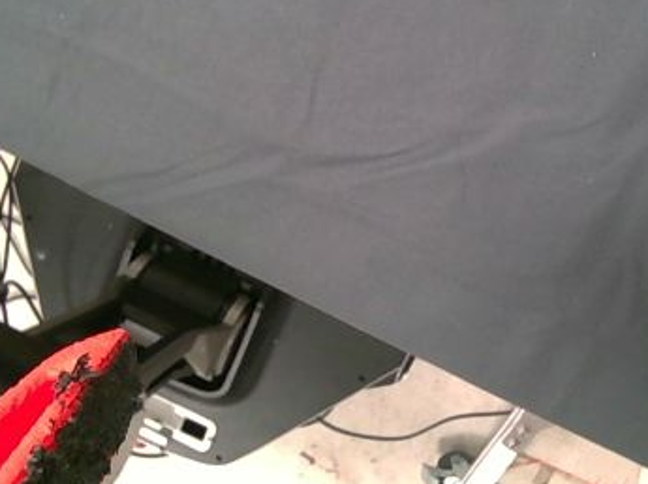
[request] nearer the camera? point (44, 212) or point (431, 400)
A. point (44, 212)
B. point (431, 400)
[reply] A
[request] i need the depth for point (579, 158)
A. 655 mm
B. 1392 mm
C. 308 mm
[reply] C
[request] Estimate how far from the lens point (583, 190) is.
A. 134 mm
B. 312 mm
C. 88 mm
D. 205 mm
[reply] B
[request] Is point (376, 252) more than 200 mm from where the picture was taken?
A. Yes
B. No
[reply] A
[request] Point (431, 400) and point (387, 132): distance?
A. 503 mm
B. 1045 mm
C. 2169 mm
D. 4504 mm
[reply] B
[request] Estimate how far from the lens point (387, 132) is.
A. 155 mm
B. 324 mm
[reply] B
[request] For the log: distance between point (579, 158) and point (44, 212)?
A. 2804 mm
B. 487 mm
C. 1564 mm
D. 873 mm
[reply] D
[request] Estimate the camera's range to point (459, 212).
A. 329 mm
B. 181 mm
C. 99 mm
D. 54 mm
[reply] A
